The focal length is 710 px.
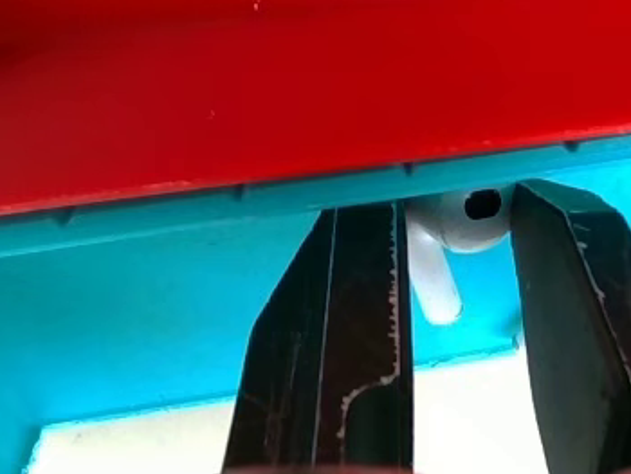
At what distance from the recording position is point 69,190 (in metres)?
0.071

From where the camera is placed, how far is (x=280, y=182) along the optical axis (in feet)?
0.227

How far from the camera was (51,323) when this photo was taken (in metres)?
0.132

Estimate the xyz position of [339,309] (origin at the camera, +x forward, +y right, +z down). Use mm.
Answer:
(68, 2, 7)

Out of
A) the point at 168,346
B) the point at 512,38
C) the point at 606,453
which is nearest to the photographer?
the point at 606,453

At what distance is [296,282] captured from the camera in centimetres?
7.1

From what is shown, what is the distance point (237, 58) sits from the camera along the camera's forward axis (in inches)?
3.52

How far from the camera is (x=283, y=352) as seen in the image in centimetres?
6.5

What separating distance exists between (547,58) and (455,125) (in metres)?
0.018

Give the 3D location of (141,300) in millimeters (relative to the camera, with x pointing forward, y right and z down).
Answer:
(128, -29, 10)

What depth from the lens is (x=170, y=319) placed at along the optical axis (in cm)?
13.2

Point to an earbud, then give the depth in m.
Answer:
[449,235], 0.097 m

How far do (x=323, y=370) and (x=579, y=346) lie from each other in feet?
0.082

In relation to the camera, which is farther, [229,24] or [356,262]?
[229,24]

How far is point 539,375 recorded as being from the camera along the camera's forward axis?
0.082 m

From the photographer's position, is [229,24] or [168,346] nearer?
[229,24]

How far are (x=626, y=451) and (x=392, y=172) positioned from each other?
0.033 meters
